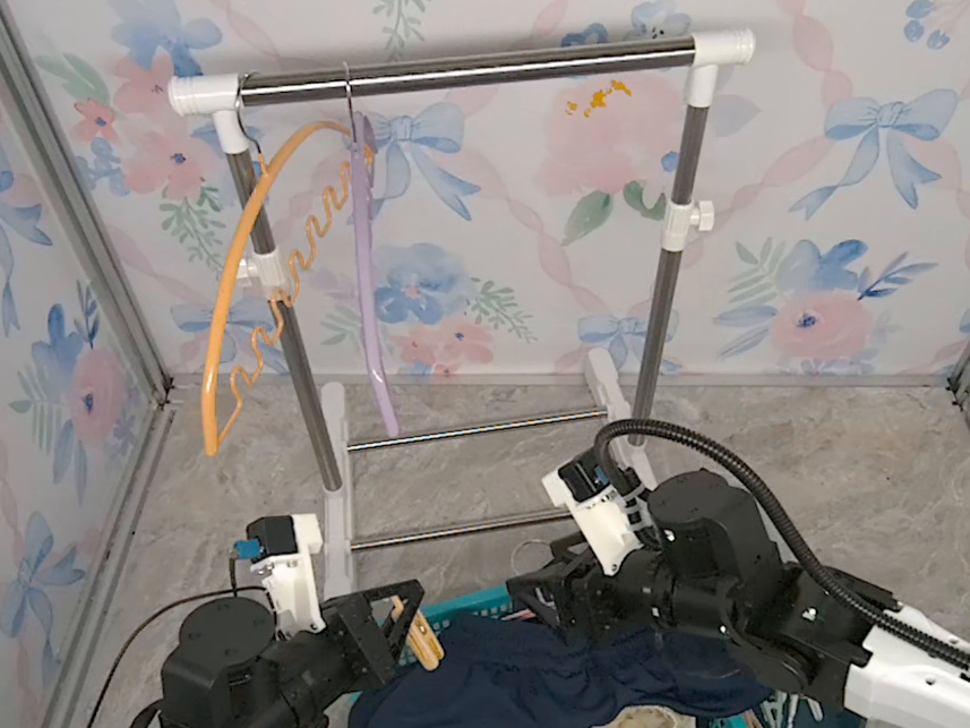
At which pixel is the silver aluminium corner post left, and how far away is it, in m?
(70, 181), 0.989 m
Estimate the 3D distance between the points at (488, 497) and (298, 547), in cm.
48.9
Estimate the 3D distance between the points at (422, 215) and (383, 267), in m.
0.106
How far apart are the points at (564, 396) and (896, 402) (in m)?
0.481
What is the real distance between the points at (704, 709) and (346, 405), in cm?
64.9
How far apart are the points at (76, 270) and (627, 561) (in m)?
0.830
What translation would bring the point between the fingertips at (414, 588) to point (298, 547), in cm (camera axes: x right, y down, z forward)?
-7.9, -4.1, -7.3
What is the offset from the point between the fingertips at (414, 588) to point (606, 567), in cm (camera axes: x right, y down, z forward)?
15.3, -2.4, -6.0
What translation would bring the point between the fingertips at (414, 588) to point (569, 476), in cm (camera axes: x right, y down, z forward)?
12.5, -9.4, -6.6
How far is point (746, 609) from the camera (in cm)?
56.4
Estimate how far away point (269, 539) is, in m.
0.621
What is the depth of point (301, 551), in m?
0.631
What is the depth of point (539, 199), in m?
1.052
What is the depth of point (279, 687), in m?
0.555
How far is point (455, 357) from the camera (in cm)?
124.3
